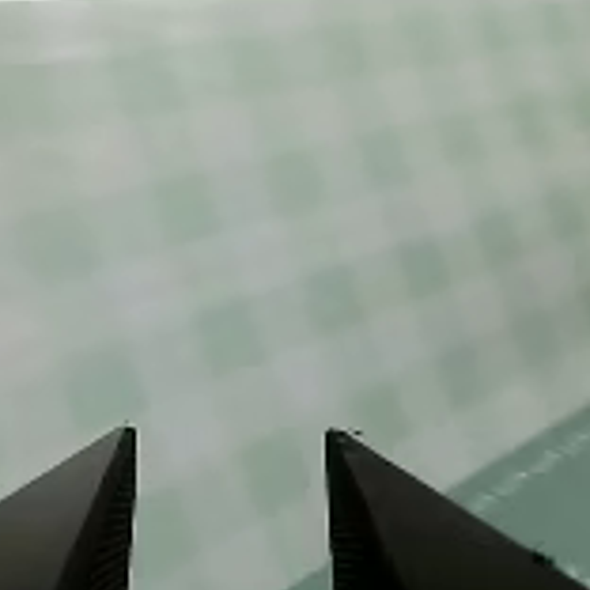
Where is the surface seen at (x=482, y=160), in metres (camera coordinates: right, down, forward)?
(0.128, -0.092, 0.636)

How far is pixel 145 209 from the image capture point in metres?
0.48

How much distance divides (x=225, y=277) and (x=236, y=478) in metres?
0.11

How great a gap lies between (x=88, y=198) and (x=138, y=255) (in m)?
0.04

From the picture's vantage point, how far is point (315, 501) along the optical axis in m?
0.49

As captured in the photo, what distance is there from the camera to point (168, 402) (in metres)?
0.46

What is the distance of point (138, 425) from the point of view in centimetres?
44.4

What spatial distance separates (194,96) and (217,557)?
25.2 centimetres

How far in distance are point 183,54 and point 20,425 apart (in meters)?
0.23

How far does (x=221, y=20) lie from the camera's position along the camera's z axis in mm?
538

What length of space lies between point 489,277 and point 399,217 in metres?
0.08

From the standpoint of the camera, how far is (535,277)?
0.64 m

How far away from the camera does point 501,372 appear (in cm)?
59.3

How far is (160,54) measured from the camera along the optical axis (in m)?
0.51

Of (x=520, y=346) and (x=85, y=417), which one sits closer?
(x=85, y=417)

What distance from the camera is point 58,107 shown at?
46.3 cm

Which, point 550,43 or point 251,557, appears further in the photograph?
point 550,43

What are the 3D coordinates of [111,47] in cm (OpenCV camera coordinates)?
(-9.9, -13.4, 49.0)

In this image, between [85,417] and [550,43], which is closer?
[85,417]

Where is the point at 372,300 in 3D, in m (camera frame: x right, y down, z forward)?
(0.046, 0.003, 0.549)

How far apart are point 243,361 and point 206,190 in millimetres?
96
